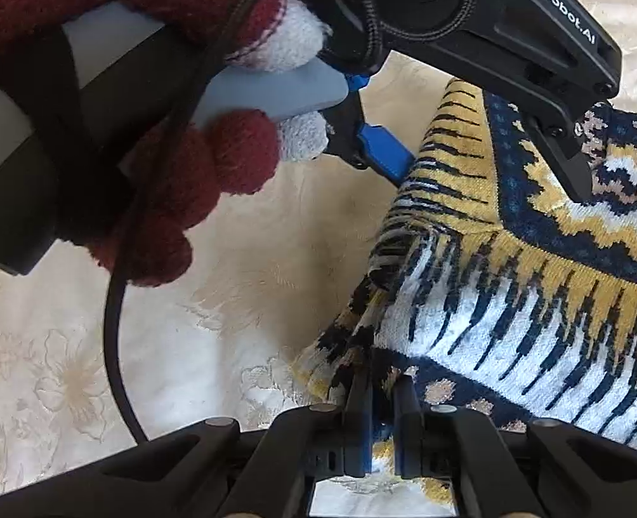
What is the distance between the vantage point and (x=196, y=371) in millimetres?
222

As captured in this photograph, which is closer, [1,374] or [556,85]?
[556,85]

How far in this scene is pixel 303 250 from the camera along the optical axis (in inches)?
9.86

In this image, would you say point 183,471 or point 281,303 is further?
point 281,303

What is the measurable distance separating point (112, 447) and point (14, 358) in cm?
9.7

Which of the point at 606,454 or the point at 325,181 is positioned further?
the point at 325,181

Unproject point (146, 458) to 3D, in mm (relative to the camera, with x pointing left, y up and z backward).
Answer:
(32, -35, -76)

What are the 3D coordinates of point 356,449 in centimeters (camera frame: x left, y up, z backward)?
(-0.7, -4.0, -9.5)

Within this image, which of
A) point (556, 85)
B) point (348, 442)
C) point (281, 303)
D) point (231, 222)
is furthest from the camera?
point (231, 222)

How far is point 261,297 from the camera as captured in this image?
23.7 cm

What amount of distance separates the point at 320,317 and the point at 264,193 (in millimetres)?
94

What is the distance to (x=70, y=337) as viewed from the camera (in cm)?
24.8

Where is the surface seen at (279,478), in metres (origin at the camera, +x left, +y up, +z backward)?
(0.007, -0.034, -0.069)

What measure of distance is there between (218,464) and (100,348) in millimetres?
194

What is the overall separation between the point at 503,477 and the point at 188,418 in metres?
0.18

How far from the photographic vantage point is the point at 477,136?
0.22 m

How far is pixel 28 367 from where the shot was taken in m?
0.24

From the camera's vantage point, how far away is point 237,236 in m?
0.26

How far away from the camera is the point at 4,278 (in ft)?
0.91

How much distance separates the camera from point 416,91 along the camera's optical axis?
1.038ft

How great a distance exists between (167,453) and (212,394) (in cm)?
13.9

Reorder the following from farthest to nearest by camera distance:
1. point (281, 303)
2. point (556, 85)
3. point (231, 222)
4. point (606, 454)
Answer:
1. point (231, 222)
2. point (281, 303)
3. point (556, 85)
4. point (606, 454)

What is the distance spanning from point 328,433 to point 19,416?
219 mm
